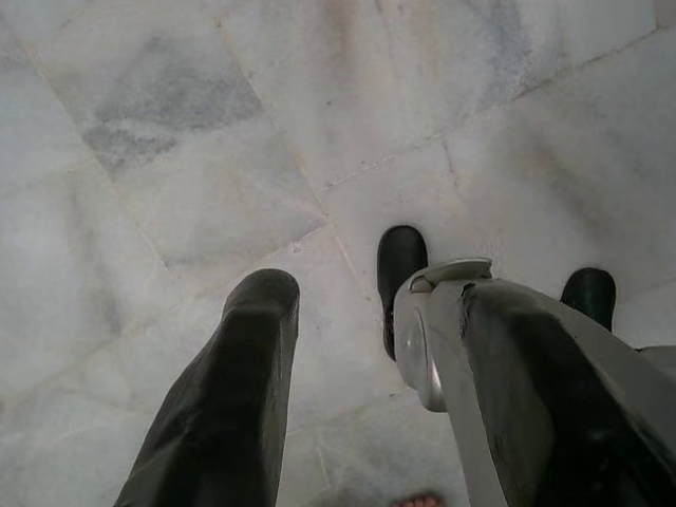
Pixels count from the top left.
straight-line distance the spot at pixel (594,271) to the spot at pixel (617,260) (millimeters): 44
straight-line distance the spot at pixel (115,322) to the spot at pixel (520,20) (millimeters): 729
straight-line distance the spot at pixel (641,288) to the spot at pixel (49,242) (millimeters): 882
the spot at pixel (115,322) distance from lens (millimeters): 662
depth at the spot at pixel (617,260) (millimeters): 617
